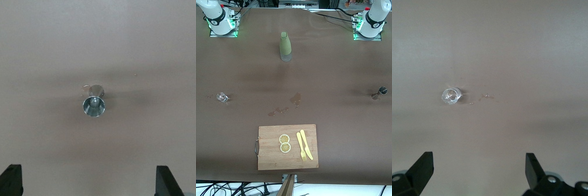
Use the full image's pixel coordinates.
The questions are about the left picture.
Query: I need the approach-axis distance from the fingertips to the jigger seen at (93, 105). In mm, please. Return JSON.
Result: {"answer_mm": 351}
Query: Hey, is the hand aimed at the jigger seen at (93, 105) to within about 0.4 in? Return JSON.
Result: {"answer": false}
